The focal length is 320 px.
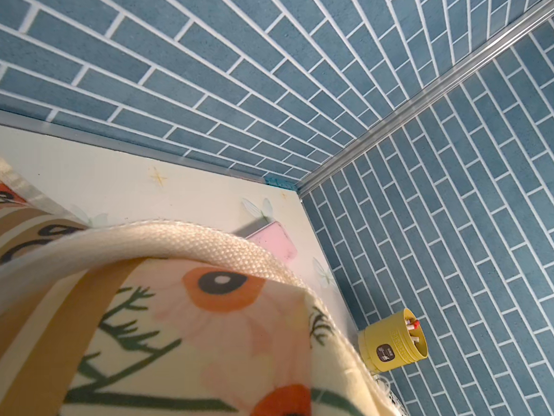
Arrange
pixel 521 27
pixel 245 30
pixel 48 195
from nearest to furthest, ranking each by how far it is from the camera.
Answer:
pixel 48 195 < pixel 245 30 < pixel 521 27

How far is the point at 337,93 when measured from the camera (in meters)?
0.667

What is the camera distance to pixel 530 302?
0.647 m

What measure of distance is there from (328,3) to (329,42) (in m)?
0.069

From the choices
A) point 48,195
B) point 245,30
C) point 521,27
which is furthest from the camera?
point 521,27

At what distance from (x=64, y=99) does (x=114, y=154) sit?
0.263 feet

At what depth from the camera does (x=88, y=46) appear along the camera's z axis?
41.7cm

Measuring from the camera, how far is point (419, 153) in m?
0.808

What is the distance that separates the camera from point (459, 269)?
0.738 meters

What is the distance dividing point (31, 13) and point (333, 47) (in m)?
0.384

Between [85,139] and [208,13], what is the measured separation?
23.7 centimetres

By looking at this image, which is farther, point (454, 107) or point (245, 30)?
point (454, 107)

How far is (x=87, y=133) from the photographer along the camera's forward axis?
0.508 meters

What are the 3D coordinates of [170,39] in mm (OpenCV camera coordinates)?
(-127, -193, 443)

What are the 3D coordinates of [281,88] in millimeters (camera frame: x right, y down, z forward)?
(13, -195, 591)

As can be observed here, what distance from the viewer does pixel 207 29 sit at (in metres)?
0.448

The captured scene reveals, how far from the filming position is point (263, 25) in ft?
1.541

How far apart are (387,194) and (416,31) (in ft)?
1.244

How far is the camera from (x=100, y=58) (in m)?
0.435

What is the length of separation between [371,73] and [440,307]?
1.845 feet

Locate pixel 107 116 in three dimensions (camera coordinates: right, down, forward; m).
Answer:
(-0.235, -0.118, 0.512)

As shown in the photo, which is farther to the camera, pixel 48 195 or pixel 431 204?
pixel 431 204
